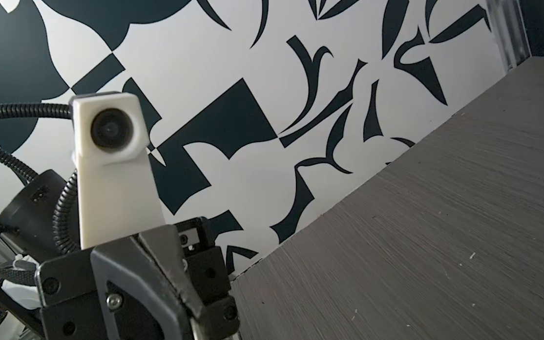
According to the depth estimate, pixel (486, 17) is 0.750 m from the camera.
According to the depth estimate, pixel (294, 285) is 0.577 m from the camera.
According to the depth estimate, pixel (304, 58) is 0.656 m from the camera.
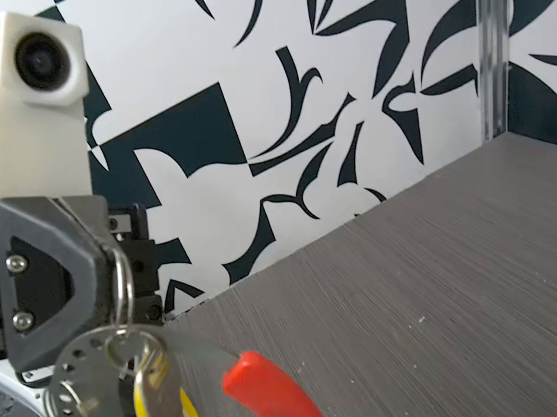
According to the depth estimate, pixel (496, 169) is 0.724 m from the camera.
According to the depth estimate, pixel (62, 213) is 0.140 m from the camera.
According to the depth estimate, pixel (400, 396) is 0.442 m from the camera.
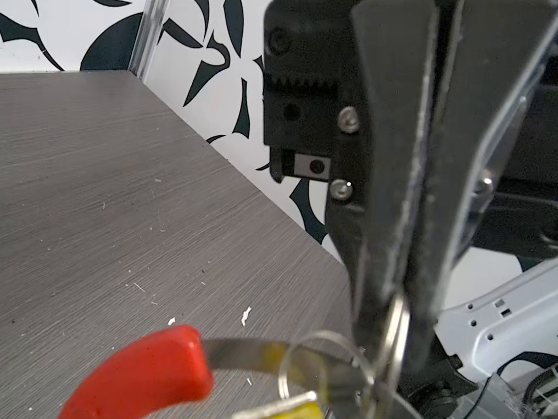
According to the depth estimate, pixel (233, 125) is 0.830 m from the camera.
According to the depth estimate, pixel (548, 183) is 0.123 m from the camera.
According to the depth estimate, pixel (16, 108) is 0.536 m from the camera.
